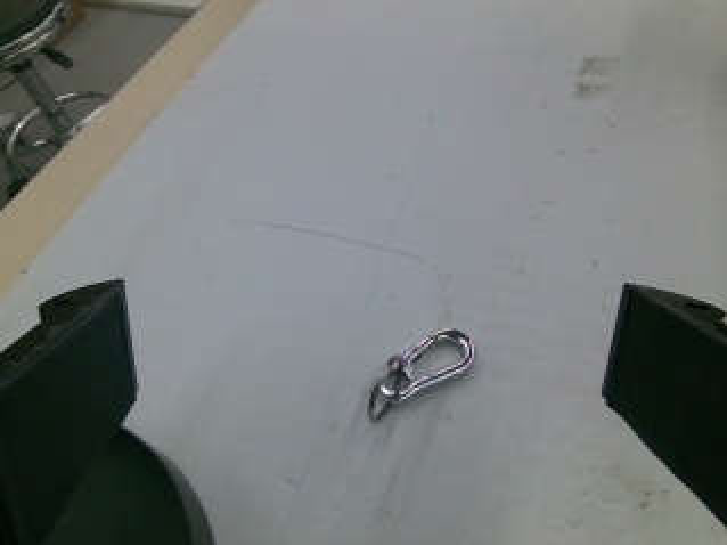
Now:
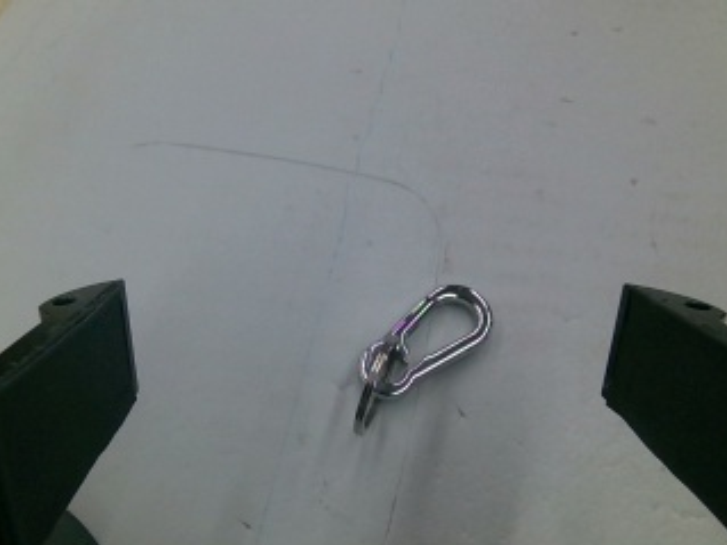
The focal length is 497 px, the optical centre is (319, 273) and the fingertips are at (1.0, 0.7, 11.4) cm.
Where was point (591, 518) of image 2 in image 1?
[537, 497]
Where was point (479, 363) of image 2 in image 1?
[464, 385]
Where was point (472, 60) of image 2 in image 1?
[480, 170]
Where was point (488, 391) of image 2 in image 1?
[469, 404]
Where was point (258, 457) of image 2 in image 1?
[302, 437]
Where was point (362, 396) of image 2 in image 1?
[377, 400]
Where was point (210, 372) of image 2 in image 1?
[272, 379]
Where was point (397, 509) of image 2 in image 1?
[397, 479]
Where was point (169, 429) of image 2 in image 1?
[240, 415]
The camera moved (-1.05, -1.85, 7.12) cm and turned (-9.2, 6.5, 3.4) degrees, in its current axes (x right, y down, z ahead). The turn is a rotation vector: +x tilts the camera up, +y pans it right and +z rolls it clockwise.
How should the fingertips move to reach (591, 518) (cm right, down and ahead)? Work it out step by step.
Match in image 1: (537, 497)
Lens distortion: small
With the camera's turn undone = (537, 497) rotated by (9.2, -6.5, -3.4) degrees = (472, 390)
Parallax in y = 390 - 518 = -128 px
Pixels from centre = 390 - 273 = 117 px
Depth = (focal length * move down - pixels from centre * move ahead) / parallax = (497 * (-1.85) - 117 * 7.12) / (-128) = (-919.45 - 833.04) / (-128) = -1752.49 / (-128) = 13.7 cm
Right of the camera = (x - centre x) * depth / focal length = (591 - 319) * 13.7 / 497 = 7.5 cm
Down from the camera = (y - centre y) * depth / focal length = (518 - 273) * 13.7 / 497 = 6.8 cm
Offset = (right, down, depth) - fingertips = (7.5, 6.8, 13.7) - (1.0, 0.7, 11.4) = (6.5, 6.1, 2.3) cm
Between the fingers? no
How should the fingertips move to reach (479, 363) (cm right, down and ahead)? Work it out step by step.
Match in image 1: (464, 385)
Lens distortion: small
With the camera's turn undone = (464, 385) rotated by (9.2, -6.5, -3.4) degrees = (406, 295)
Parallax in x = 406 - 479 = -73 px
Pixels from centre = 406 - 319 = 87 px
Depth = (focal length * move right - pixels from centre * move ahead) / parallax = (497 * (-1.05) - 87 * 7.12) / (-73) = (-521.85 - 619.44) / (-73) = -1141.29 / (-73) = 15.6 cm
Right of the camera = (x - centre x) * depth / focal length = (479 - 319) * 15.6 / 497 = 5.0 cm
Down from the camera = (y - centre y) * depth / focal length = (363 - 273) * 15.6 / 497 = 2.8 cm
Offset = (right, down, depth) - fingertips = (5.0, 2.8, 15.6) - (1.0, 0.7, 11.4) = (4.0, 2.1, 4.2) cm
Between the fingers? no
